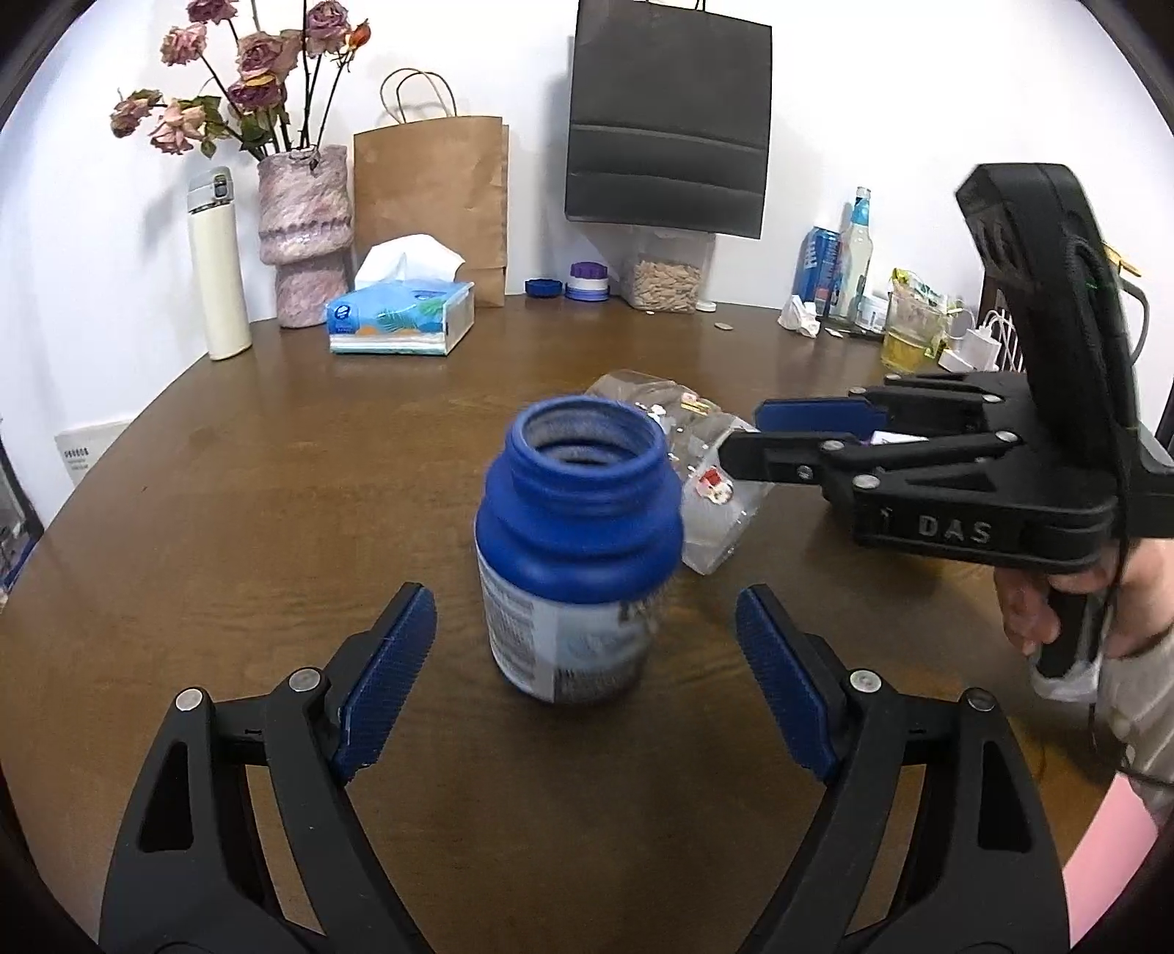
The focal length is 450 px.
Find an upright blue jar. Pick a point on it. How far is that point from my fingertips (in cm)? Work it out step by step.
Where the fingertips would meet: pixel (583, 585), depth: about 13.1 cm
Upright blue jar: pixel (580, 551), depth: about 10.4 cm
Forward = object depth - fingertip depth = 10.4 - 13.1 = -2.7 cm
Right of the fingertips: about 0.0 cm
Down from the fingertips: about -1.5 cm
Straight-line distance = sqrt(forward^2 + right^2 + down^2) = sqrt((-2.7)^2 + 0.0^2 + (-1.5)^2) = 3.1 cm
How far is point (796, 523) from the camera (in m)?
0.241
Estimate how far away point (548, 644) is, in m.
0.119
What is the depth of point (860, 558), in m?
0.219
